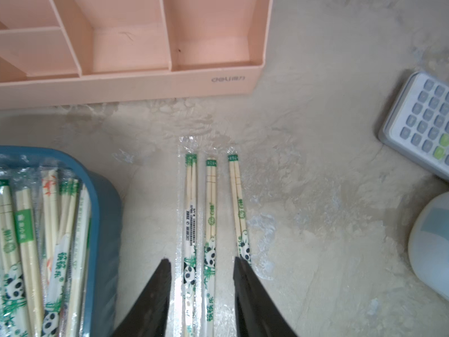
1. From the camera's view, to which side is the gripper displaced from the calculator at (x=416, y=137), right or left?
left
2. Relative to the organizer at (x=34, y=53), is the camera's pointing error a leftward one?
no
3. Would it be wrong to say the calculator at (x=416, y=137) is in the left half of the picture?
yes
